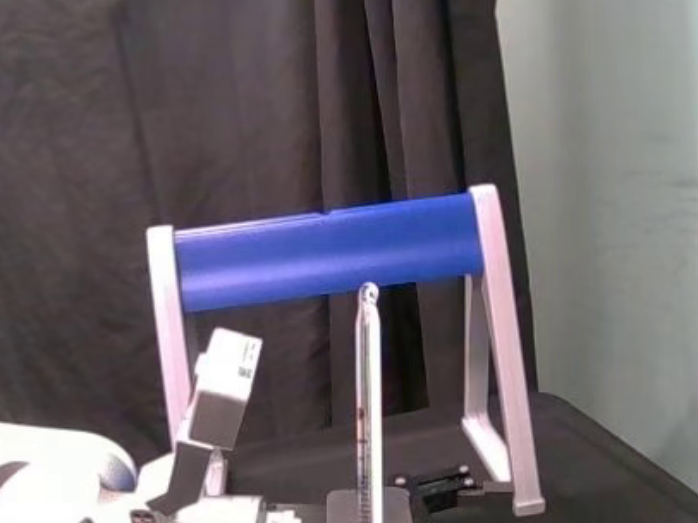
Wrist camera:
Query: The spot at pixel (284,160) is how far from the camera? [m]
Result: 1.174 metres
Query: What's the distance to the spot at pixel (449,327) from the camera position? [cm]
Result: 97.1 centimetres
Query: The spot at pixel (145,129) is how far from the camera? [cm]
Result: 123.0 centimetres
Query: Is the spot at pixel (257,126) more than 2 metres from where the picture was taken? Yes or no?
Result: no
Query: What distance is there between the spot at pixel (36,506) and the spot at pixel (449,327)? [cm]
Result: 68.6 centimetres
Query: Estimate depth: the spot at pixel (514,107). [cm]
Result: 136.1 centimetres
